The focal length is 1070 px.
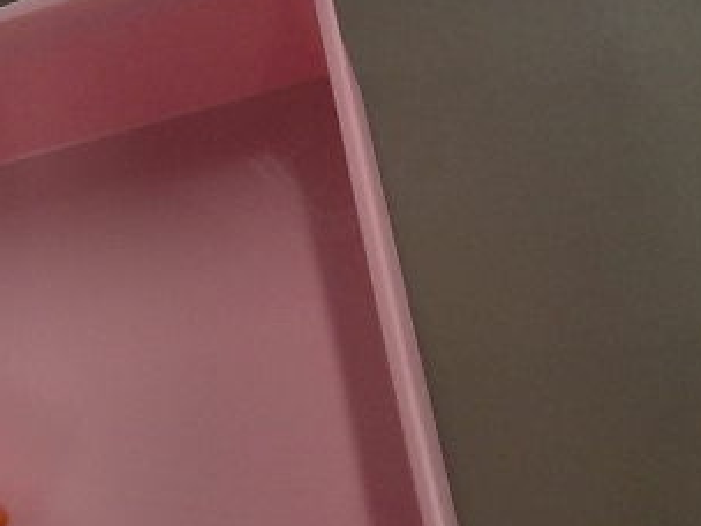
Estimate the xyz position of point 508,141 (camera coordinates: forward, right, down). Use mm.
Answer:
(350, 50, -39)

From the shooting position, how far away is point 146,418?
0.36 m

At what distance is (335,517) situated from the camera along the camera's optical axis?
347 millimetres

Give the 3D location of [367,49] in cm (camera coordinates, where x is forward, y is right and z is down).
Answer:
(36.1, 0.6, -7.3)

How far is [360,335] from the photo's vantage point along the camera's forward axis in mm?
351

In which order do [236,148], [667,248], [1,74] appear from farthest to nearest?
[236,148], [667,248], [1,74]

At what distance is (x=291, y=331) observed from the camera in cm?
35.5

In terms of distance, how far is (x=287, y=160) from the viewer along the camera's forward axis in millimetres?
361

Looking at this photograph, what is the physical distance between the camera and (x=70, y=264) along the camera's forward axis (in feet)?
1.22

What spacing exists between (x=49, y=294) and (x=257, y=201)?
0.270ft

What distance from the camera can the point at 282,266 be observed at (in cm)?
35.8

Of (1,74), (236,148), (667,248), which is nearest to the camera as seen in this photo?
(1,74)

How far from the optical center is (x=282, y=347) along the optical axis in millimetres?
355

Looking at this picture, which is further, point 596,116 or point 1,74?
point 596,116

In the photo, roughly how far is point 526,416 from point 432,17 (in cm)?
13.3

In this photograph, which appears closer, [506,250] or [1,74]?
[1,74]

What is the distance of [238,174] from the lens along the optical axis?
0.36 m

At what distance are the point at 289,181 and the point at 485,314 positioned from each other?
0.08 m

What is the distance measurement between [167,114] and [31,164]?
0.06 metres

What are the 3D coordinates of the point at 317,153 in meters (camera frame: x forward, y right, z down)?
(0.359, -0.011, -0.037)

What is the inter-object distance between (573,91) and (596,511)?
12.9 cm

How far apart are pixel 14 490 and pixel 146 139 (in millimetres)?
131

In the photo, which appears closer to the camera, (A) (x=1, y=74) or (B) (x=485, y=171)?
(A) (x=1, y=74)
